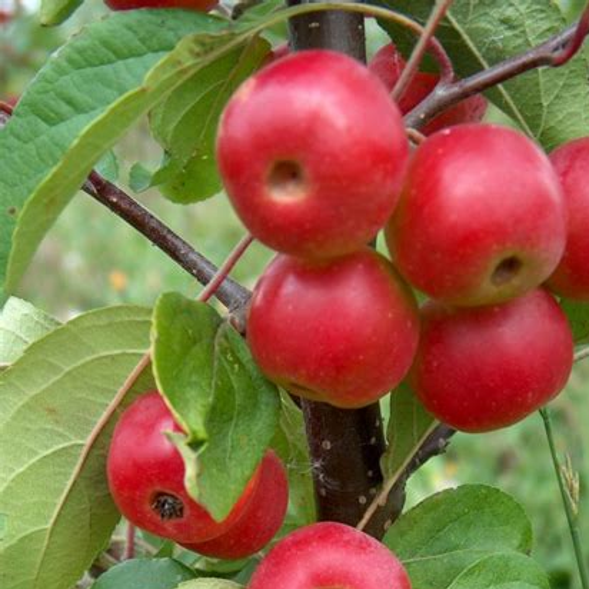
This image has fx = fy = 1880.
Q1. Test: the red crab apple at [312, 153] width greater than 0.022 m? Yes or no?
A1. Yes

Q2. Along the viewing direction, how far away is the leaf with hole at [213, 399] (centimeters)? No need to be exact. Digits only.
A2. 34

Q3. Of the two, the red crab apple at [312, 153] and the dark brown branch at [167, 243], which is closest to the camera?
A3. red crab apple

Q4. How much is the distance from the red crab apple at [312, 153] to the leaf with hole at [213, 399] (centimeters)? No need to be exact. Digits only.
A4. 5

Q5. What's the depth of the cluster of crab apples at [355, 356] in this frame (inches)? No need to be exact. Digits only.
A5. 13

